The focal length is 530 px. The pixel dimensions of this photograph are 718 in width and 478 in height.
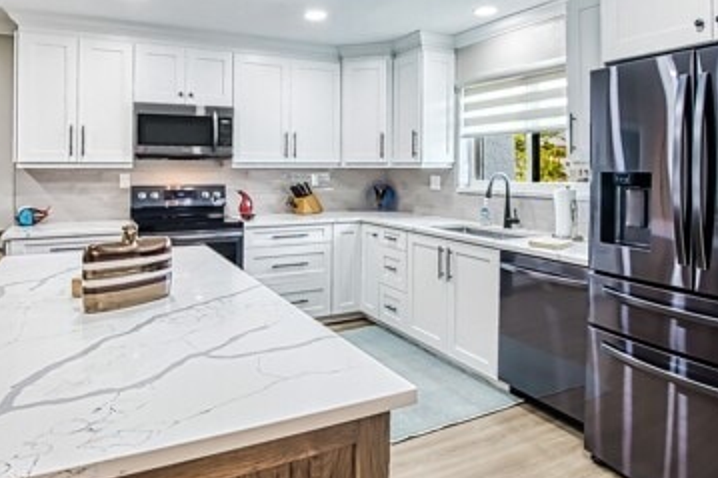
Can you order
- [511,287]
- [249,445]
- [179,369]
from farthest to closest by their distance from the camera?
[511,287] → [179,369] → [249,445]

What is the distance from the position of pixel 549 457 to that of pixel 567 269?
2.87ft

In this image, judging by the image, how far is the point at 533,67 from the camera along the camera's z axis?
11.9 ft

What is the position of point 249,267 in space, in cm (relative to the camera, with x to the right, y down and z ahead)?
(-85, 20, 407)

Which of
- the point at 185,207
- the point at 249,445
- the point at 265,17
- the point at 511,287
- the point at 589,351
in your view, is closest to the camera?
the point at 249,445

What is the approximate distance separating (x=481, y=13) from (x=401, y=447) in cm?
283

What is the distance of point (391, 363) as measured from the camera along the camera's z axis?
12.1 feet

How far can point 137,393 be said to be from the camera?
40.4 inches

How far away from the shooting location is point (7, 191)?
386 cm

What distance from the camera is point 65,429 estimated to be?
88 cm

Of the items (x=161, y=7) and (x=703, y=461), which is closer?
(x=703, y=461)

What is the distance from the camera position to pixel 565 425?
9.57 ft

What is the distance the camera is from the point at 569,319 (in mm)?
2687

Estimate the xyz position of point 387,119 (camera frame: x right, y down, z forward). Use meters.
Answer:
(0.24, -1.06, 4.56)

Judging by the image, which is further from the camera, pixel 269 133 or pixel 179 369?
pixel 269 133

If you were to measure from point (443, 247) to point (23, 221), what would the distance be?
298 cm

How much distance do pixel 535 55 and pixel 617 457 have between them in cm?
252

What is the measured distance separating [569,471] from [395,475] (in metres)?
0.78

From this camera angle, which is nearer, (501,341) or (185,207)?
(501,341)

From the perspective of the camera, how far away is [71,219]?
159 inches

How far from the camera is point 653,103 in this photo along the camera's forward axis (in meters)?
2.12

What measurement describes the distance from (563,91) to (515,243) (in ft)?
3.90

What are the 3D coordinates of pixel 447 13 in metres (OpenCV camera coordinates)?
(0.61, -1.60, 3.61)
